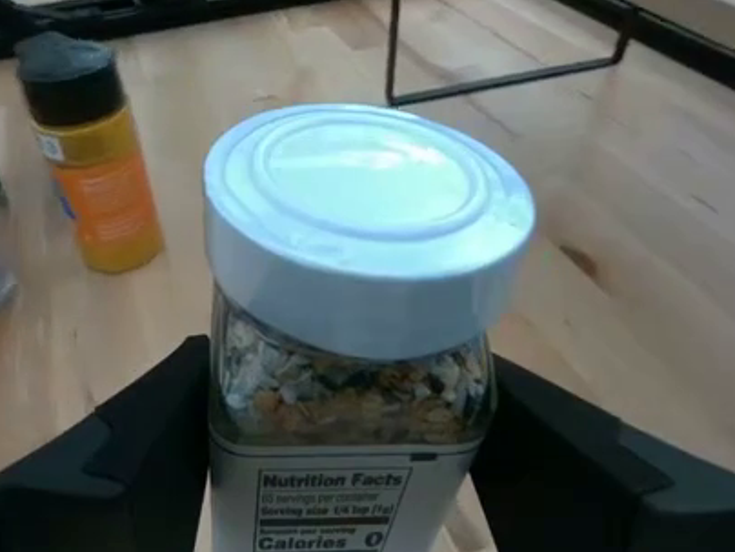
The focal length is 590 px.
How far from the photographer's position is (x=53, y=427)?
239mm

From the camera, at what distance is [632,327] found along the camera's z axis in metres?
0.300

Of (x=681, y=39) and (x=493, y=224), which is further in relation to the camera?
(x=681, y=39)

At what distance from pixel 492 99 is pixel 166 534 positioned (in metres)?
0.441

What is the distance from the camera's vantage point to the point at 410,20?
1.869 feet

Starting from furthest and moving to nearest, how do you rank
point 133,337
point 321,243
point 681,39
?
1. point 681,39
2. point 133,337
3. point 321,243

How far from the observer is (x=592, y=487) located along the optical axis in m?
0.070

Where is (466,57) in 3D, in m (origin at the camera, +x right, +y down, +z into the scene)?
(0.082, -0.186, 0.514)

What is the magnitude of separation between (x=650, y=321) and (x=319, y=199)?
27.1 cm

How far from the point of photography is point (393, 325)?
0.068 metres

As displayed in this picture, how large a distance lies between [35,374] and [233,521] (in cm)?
21.4

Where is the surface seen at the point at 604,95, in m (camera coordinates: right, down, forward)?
(0.176, -0.136, 0.470)

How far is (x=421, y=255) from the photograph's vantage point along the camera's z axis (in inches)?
2.68

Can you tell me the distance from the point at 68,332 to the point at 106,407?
234 mm

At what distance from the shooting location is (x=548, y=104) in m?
0.456

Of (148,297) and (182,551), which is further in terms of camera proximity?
(148,297)

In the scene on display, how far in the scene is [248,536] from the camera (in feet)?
0.302

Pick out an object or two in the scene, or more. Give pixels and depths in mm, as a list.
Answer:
- white-lidded spice jar (364, 208): 72 mm
